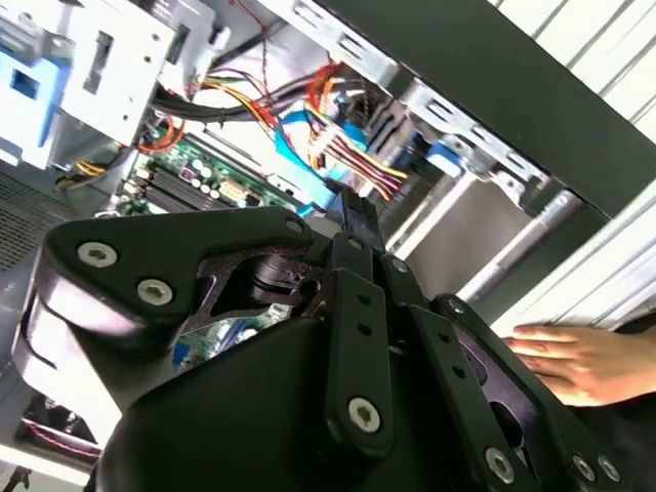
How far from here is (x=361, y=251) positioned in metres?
0.13

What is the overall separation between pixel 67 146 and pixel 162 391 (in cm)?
21.1

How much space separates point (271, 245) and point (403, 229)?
14.0cm

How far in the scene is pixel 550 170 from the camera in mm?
190

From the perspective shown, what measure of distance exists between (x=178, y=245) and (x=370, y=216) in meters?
0.09

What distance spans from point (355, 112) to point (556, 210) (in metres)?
0.17

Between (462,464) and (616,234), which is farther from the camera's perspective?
(616,234)

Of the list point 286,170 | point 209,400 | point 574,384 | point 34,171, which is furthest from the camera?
point 574,384

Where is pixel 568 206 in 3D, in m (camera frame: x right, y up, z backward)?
(0.122, 0.019, -0.203)

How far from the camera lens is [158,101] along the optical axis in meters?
0.25

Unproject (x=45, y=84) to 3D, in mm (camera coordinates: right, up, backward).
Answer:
(-125, 71, -178)

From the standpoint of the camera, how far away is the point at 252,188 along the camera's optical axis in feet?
1.21

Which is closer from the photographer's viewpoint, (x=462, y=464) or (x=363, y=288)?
(x=462, y=464)

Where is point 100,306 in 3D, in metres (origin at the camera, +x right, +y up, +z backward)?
(-0.036, -0.010, -0.065)

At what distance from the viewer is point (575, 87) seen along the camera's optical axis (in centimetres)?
17.2

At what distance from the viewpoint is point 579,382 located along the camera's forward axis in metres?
0.43

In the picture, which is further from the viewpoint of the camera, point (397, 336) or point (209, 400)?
point (397, 336)

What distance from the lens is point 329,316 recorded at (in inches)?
3.45

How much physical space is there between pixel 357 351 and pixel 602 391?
0.47 metres

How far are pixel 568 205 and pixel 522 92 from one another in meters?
0.07

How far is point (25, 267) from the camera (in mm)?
283

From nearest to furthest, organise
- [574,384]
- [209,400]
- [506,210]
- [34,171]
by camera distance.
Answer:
[209,400], [506,210], [34,171], [574,384]

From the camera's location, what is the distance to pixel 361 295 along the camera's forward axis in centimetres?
9.5
